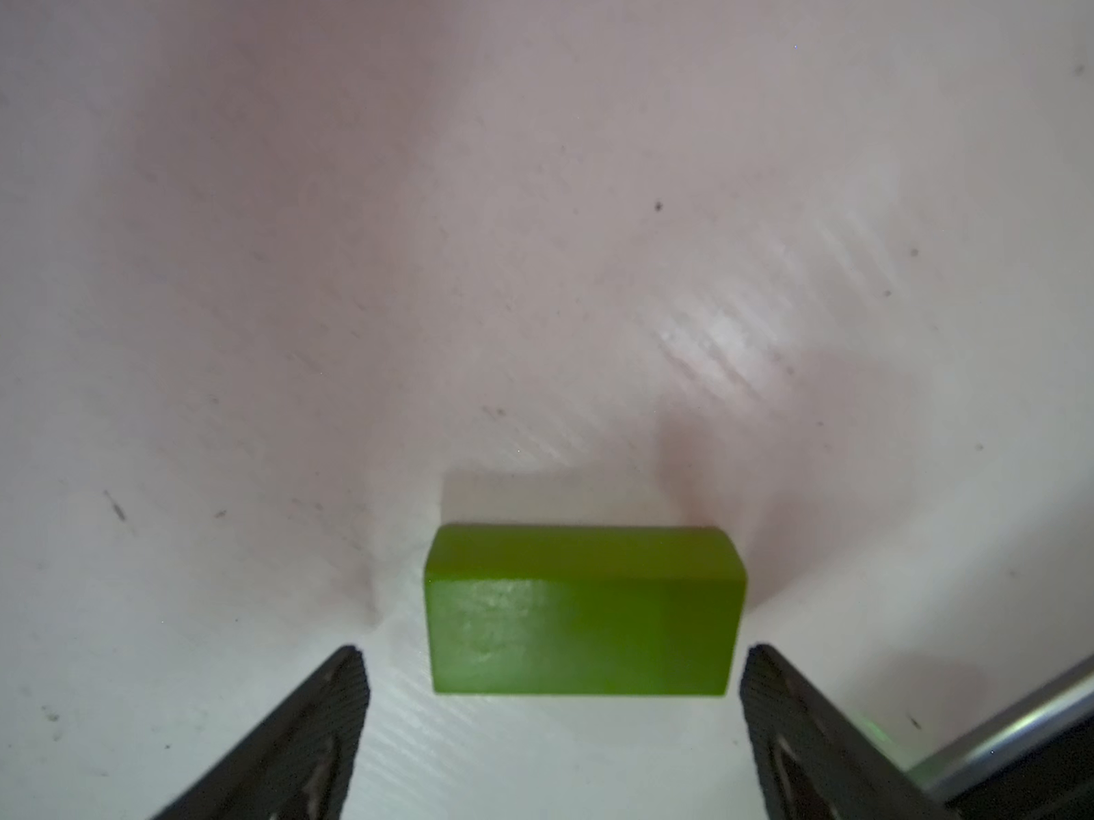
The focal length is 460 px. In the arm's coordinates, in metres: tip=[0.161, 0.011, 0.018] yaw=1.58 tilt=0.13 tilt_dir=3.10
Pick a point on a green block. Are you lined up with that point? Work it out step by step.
Green block: at (562, 610)
Going straight down, the gripper lands at: (566, 671)
Error right in the image ≈ -0.001 m
Error up in the image ≈ 0.017 m
Image right, in the arm's axes = (cos(yaw), sin(yaw)) = (cos(1.58), sin(1.58)) = (-0.009, 1.000)
Image up, in the arm's axes = (-sin(yaw), cos(yaw)) = (-1.000, -0.009)
Move = error right * image right + error up * image up = -0.001 * (-0.009, 1.000) + 0.017 * (-1.000, -0.009) = (-0.017, -0.001) m
Goal = tip + move = (0.161, 0.011) + (-0.017, -0.001) = (0.144, 0.010) m
Length of the move = sqrt((-0.017)^2 + (-0.001)^2) = 0.017 m
Lined up (within 0.02 m)? 0.017 < 0.02, so yes
